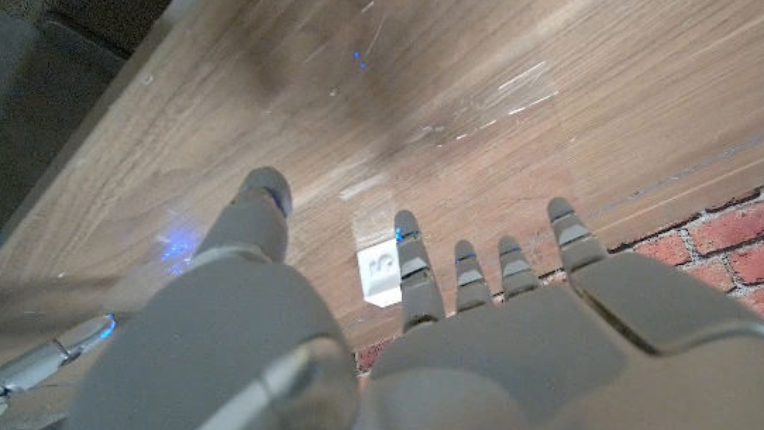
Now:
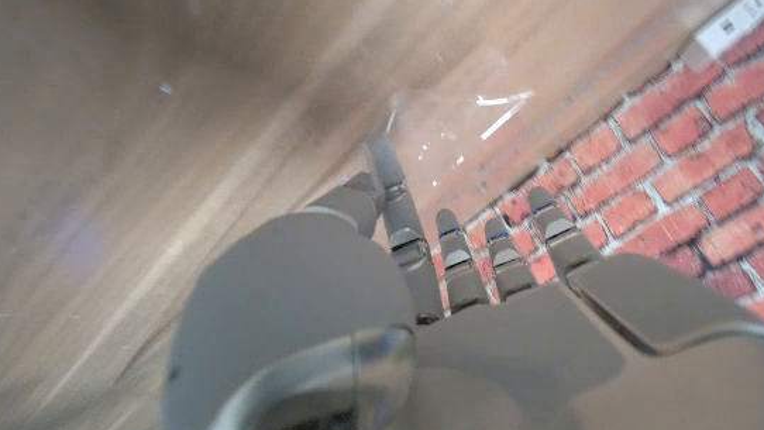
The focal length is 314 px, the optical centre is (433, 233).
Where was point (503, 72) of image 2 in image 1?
[573, 148]
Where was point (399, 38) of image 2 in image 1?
[490, 98]
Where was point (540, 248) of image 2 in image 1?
hidden
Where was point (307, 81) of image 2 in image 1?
[417, 111]
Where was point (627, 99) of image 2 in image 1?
[705, 214]
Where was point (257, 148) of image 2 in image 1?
[366, 149]
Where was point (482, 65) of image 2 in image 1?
[554, 136]
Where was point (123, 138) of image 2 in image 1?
[294, 115]
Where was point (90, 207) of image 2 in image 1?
[254, 155]
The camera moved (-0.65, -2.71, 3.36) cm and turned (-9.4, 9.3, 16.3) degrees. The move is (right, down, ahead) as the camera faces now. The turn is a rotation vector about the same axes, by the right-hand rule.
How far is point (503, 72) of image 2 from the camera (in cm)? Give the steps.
Match in image 1: (573, 148)
Lens distortion: small, but non-square pixels can throw off triangulation
Depth: about 25.5 cm
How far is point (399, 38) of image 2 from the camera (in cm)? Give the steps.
Match in image 1: (490, 98)
Lens distortion: small, but non-square pixels can throw off triangulation
Depth: about 16.0 cm
